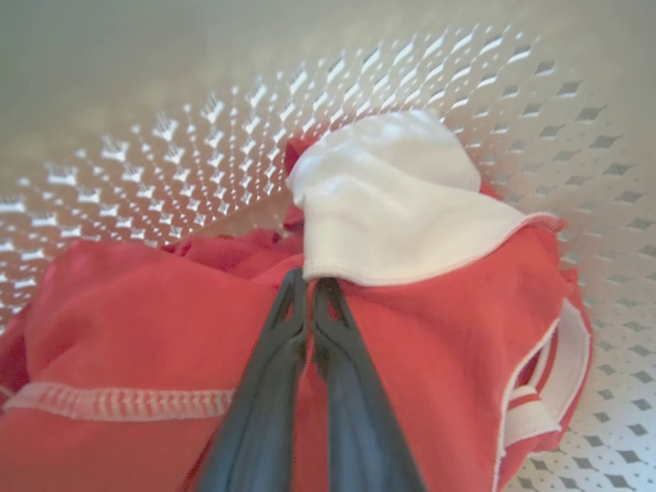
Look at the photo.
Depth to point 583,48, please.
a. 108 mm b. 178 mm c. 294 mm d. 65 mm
a. 108 mm
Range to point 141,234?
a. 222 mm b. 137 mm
b. 137 mm
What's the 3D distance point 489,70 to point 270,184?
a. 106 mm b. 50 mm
a. 106 mm
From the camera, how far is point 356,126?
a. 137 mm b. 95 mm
a. 137 mm
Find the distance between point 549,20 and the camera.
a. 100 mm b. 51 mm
a. 100 mm
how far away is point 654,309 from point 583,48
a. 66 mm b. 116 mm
b. 116 mm
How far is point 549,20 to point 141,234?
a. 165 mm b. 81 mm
a. 165 mm
